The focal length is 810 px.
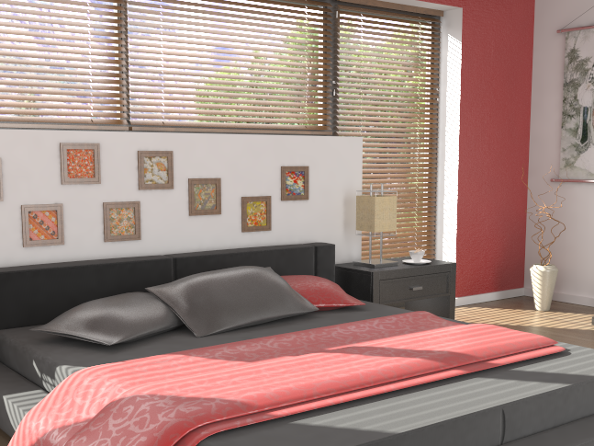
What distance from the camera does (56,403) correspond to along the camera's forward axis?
107 inches

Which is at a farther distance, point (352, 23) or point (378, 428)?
point (352, 23)

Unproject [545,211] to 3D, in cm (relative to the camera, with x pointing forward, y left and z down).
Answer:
(619, -189, -9)

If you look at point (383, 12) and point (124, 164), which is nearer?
point (124, 164)

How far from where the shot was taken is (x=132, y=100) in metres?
4.50

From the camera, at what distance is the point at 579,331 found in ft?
16.5

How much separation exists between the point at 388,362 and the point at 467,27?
3601mm

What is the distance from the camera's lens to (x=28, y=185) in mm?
3884

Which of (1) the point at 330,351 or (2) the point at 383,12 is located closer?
(1) the point at 330,351

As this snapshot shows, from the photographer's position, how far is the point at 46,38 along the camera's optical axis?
167 inches

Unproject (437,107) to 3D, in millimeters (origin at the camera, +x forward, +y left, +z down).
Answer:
(5900, -1010, -829)

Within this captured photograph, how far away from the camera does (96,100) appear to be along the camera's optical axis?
4.36 m

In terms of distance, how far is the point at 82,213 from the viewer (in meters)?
4.05

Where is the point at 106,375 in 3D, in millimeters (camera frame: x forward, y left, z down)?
(2760, 649, 521)

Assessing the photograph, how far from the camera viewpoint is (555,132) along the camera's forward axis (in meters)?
6.10

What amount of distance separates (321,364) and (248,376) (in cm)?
29

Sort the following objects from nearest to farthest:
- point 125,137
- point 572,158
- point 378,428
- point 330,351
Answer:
point 378,428 → point 330,351 → point 125,137 → point 572,158

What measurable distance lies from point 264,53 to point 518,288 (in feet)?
9.18

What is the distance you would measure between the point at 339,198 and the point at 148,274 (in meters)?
1.45

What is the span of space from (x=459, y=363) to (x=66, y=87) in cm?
252

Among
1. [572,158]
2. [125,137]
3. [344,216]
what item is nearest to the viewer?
[125,137]

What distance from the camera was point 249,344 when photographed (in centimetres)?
318

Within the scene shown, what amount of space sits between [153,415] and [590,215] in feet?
14.5
